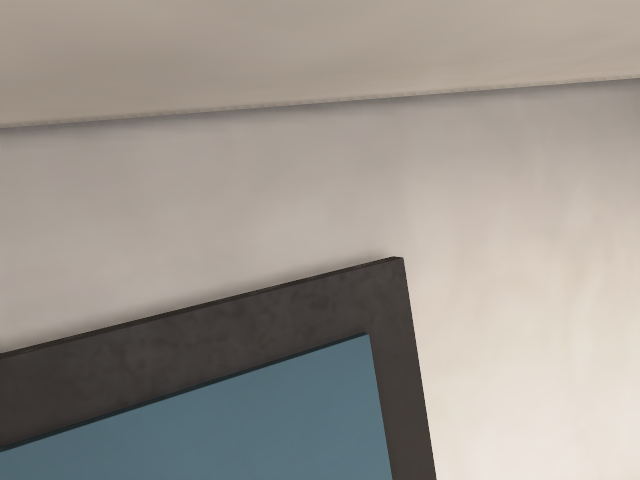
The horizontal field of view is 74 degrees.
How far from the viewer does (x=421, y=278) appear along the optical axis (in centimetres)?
101.5

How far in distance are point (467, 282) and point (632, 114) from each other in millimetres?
804

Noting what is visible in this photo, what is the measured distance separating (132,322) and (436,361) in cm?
70.2

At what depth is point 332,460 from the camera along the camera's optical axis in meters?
0.825

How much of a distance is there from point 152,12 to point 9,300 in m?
0.559

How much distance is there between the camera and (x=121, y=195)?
2.480 ft

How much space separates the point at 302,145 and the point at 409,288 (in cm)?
41.5

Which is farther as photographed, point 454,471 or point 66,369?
point 454,471

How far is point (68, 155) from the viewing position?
0.722 meters

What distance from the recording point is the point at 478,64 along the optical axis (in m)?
0.799

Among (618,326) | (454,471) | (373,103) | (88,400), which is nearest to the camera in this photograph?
(88,400)

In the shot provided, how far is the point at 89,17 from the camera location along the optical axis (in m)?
0.383

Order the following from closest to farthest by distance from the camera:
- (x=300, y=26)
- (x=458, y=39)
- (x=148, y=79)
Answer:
(x=300, y=26) < (x=148, y=79) < (x=458, y=39)

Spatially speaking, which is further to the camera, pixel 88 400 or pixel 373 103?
pixel 373 103

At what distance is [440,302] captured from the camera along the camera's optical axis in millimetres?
1040

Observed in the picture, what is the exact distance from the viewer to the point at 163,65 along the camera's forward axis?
0.531 m

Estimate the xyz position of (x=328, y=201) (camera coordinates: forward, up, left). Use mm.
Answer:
(914, 83, -18)

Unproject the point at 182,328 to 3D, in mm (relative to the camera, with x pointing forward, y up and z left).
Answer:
(727, -152, 236)

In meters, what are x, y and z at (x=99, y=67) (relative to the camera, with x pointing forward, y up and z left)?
(0.503, 0.204, 0.261)

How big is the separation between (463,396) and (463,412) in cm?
4.1

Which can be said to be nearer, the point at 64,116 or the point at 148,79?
the point at 148,79

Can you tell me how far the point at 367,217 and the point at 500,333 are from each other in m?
0.503

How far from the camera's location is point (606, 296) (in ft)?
4.210
